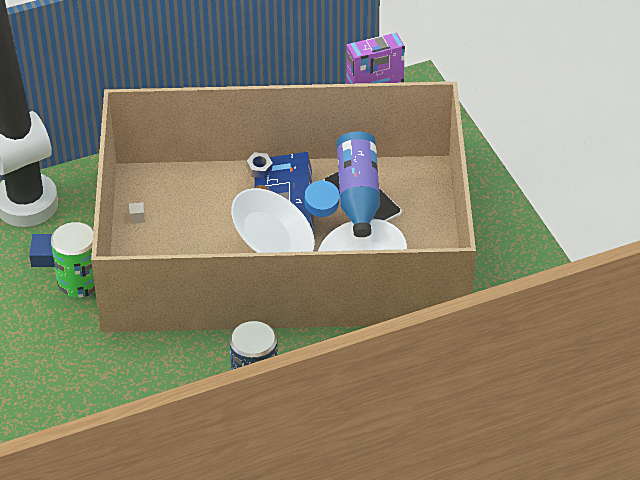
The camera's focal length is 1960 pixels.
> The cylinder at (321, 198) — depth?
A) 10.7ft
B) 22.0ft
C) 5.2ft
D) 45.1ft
A
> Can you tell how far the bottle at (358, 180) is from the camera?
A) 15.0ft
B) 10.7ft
B
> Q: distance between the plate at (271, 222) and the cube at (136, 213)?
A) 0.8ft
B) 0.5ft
A
